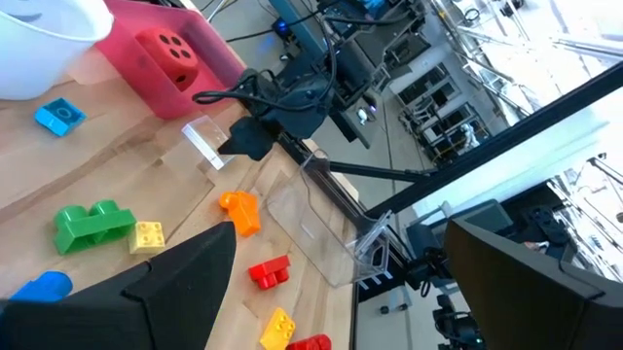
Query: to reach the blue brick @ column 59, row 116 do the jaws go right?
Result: Nope.
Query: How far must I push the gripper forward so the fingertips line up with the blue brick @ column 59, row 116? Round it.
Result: 0.25 m.
